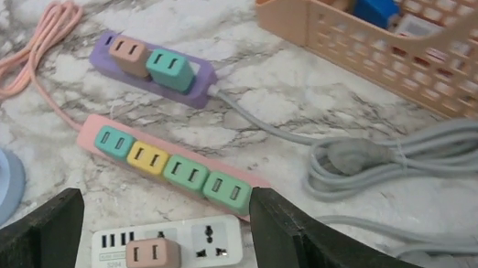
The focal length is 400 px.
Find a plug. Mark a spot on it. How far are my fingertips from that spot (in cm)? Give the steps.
Where the fingertips would meet: at (167, 196), depth ≈ 14.9 cm
Plug: at (152, 253), depth ≈ 35.2 cm
Ahead = object depth − fingertip depth = 35.2 − 14.9 = 20.3 cm
Right of the fingertips ≈ -2.3 cm
Down from the fingertips ≈ 7.6 cm
Straight-line distance = √(ahead² + right² + down²) = √(20.3² + (-2.3)² + 7.6²) = 21.8 cm
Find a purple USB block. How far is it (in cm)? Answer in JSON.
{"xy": [195, 98], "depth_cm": 44.2}
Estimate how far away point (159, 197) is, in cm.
44.7
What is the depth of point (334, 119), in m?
0.421
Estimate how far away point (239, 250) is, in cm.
37.7
